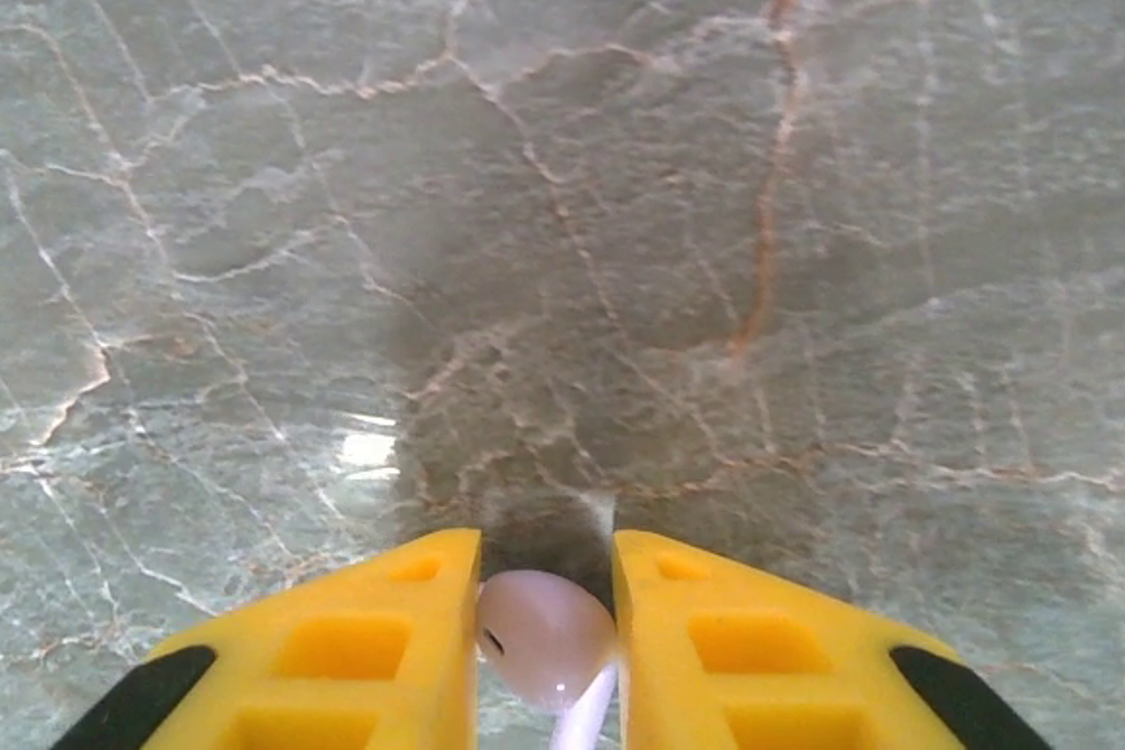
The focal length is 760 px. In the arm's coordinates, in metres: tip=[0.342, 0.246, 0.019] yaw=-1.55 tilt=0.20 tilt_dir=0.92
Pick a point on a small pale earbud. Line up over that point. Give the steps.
Small pale earbud: pixel (542, 636)
Where the gripper would land: (552, 564)
Offset right in the picture ≈ 0.000 m
Offset up in the picture ≈ -0.004 m
Picture right, in the arm's axes = (cos(yaw), sin(yaw)) = (cos(-1.55), sin(-1.55)) = (0.021, -1.000)
Picture up, in the arm's axes = (-sin(yaw), cos(yaw)) = (1.000, 0.021)
Move = offset right · picture right + offset up · picture up = 0.000 · (0.021, -1.000) + (-0.004) · (1.000, 0.021) = (-0.004, 0.000) m
New position = tip + move = (0.342, 0.246) + (-0.004, 0.000) = (0.338, 0.246) m
Distance to move = √((-0.004)² + 0.000²) = 0.004 m
Lined up already (within 0.02 m)? 0.004 < 0.02, so yes
